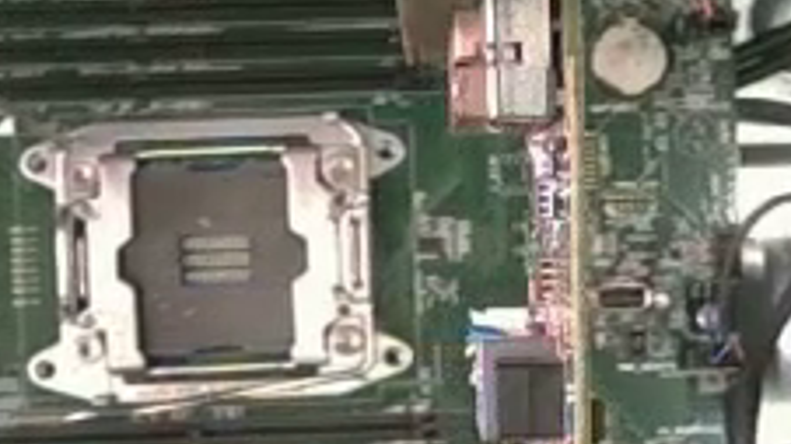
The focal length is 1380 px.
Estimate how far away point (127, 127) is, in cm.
37.3
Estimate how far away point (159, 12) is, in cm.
37.3
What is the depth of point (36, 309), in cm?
37.3
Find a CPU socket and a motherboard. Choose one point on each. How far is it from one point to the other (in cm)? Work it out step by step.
CPU socket: at (215, 235), depth ≈ 37.2 cm
Motherboard: at (89, 312), depth ≈ 37.1 cm
Offset in the image plane ≈ 4.0 cm
Depth offset = 37.2 − 37.1 = 0.1 cm
Straight-line distance = √(offset in the image plane² + depth offset²) = √(4.0² + 0.1²) = 4.0 cm
